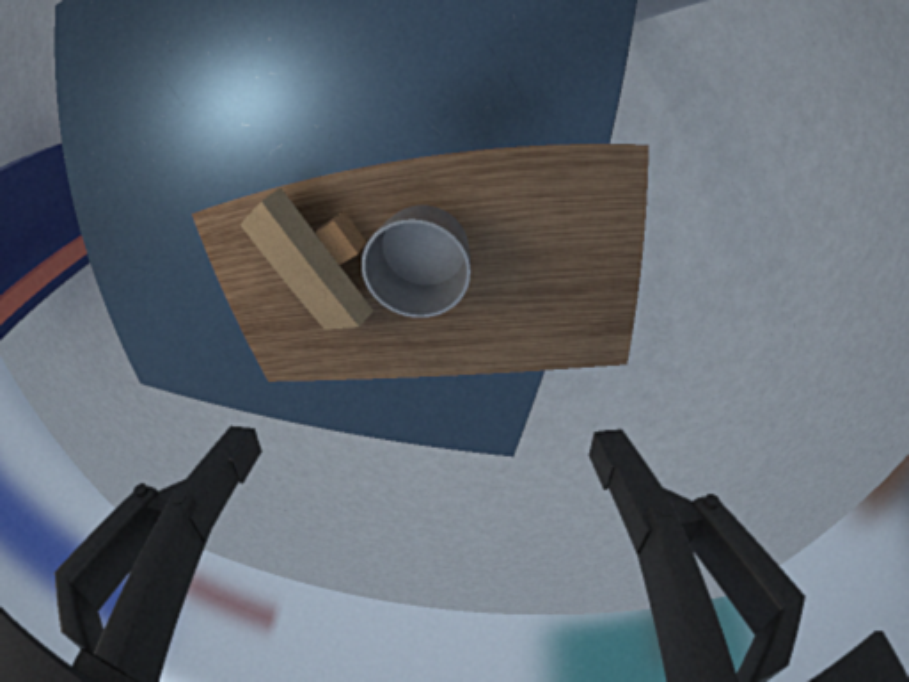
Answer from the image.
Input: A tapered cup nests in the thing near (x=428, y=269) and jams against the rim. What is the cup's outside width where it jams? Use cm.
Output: 9.7 centimeters.
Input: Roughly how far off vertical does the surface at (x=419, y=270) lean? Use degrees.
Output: 90°.
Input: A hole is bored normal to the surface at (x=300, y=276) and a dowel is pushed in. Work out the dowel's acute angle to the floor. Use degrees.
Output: 61°.
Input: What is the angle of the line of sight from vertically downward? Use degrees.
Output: 38°.
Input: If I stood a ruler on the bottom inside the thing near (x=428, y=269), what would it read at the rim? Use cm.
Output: 5.4 centimeters.
